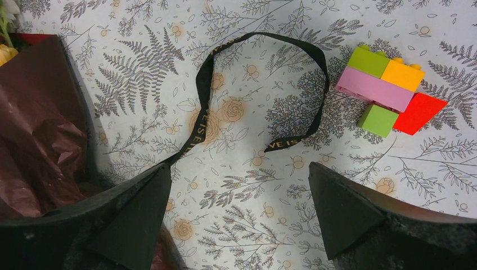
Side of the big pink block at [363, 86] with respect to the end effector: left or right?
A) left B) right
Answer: B
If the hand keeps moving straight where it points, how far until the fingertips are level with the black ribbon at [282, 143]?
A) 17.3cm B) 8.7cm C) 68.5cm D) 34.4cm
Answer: B
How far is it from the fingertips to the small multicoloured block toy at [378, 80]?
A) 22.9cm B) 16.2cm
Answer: B
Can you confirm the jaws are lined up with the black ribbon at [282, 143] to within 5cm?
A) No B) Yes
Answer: A
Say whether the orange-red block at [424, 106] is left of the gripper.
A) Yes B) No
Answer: B
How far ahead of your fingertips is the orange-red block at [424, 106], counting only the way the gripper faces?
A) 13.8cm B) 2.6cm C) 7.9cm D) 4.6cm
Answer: C
